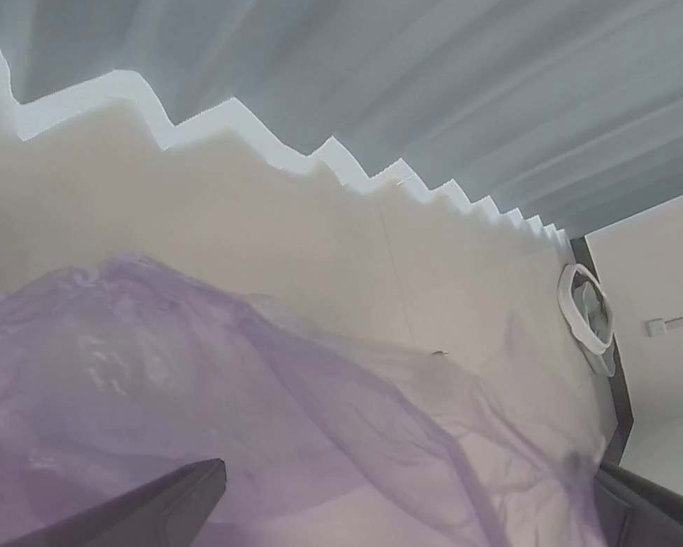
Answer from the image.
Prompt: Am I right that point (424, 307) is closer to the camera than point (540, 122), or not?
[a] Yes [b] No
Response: b

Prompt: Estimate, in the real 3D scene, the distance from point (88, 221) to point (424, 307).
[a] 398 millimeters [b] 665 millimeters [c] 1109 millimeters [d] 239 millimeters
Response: b

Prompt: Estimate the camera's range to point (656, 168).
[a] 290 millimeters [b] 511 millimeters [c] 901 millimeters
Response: c

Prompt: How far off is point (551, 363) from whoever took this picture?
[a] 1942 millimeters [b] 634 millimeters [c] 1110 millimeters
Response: c

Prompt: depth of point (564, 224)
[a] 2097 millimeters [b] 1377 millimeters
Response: b

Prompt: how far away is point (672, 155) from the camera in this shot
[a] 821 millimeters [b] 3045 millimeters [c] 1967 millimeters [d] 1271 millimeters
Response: a

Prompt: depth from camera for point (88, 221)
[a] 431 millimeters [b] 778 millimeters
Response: a

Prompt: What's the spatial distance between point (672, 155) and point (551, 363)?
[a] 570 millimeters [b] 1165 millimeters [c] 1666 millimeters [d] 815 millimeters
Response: d

